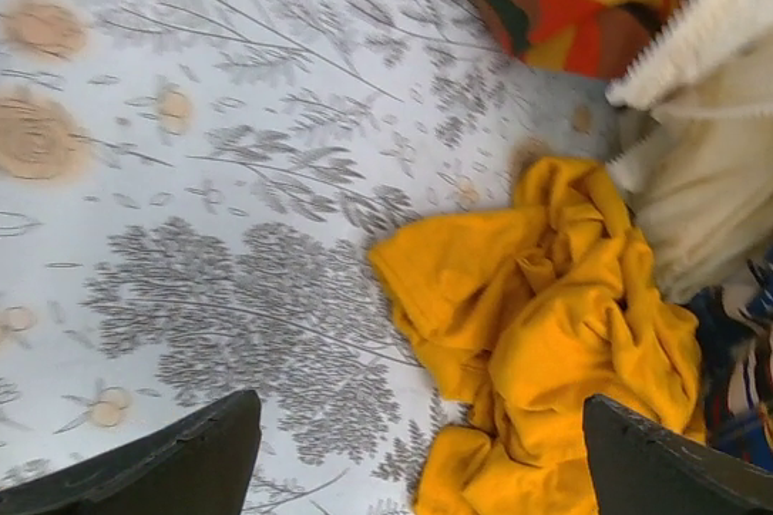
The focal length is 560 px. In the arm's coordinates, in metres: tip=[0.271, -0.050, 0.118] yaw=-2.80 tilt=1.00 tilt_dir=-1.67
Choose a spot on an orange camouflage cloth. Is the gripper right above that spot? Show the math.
Orange camouflage cloth: at (580, 29)
Spot straight below the gripper: (279, 375)
Offset right in the image ~ 0.113 m
Offset up in the image ~ 0.157 m
Image right, in the arm's axes = (cos(yaw), sin(yaw)) = (cos(-2.80), sin(-2.80)) = (-0.942, -0.335)
Image up, in the arm's axes = (-sin(yaw), cos(yaw)) = (0.335, -0.942)
Move = offset right * image right + offset up * image up = 0.113 * (-0.942, -0.335) + 0.157 * (0.335, -0.942) = (-0.054, -0.186) m
Goal = tip + move = (0.271, -0.050) + (-0.054, -0.186) = (0.217, -0.236) m
Distance to move = sqrt((-0.054)**2 + (-0.186)**2) = 0.194 m
Lined up (within 0.02 m)? 0.194 >= 0.02, so no
